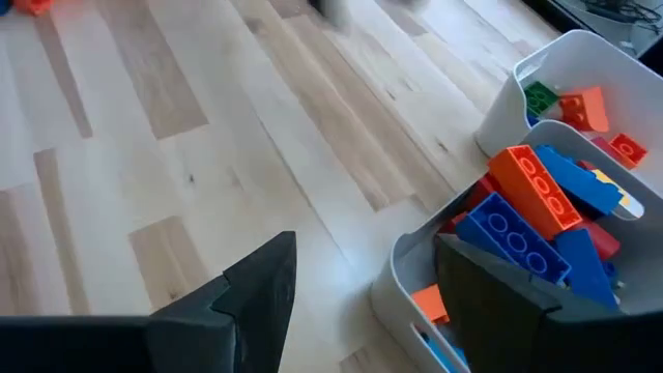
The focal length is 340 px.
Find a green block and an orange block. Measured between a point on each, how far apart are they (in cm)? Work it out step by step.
Green block: at (542, 97), depth ~ 35.7 cm
Orange block: at (532, 192), depth ~ 22.0 cm
Difference in the image plane ~ 13.4 cm
Depth difference = 35.7 - 22.0 = 13.7 cm
Distance = sqrt(difference in the image plane**2 + depth difference**2) = sqrt(13.4**2 + 13.7**2) = 19.2 cm
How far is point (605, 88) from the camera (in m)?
0.33
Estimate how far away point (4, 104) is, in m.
0.28
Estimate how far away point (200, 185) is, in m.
0.28
